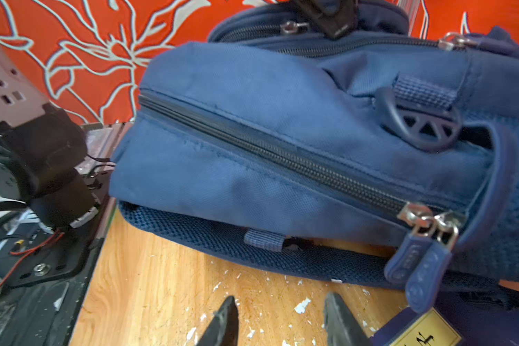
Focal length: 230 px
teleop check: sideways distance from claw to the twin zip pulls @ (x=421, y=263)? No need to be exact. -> right 6 centimetres
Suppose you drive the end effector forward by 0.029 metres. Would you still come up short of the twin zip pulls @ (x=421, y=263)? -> no
